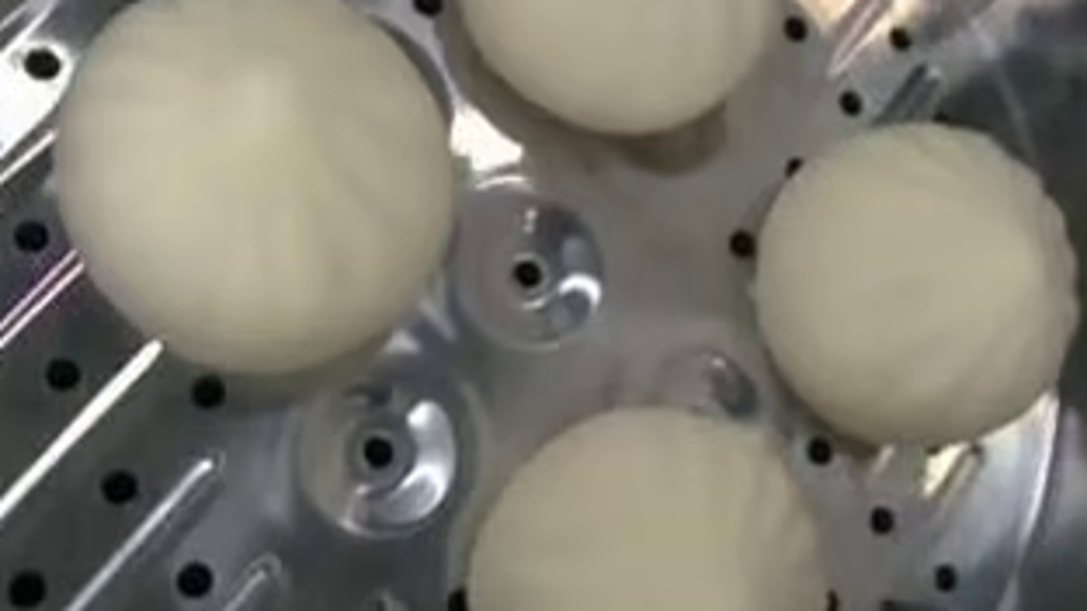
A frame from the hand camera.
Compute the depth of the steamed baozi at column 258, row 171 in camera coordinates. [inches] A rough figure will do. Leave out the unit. 8
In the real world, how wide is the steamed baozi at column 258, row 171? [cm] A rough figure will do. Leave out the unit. 7
